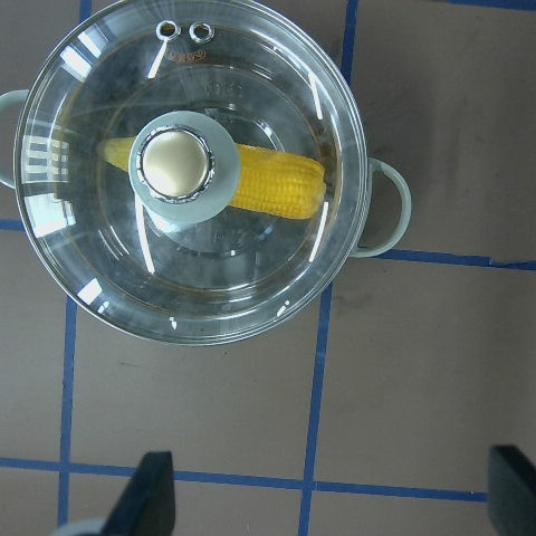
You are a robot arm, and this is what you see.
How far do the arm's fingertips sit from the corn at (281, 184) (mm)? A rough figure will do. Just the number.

262

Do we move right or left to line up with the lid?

left

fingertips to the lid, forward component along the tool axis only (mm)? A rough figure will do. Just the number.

143

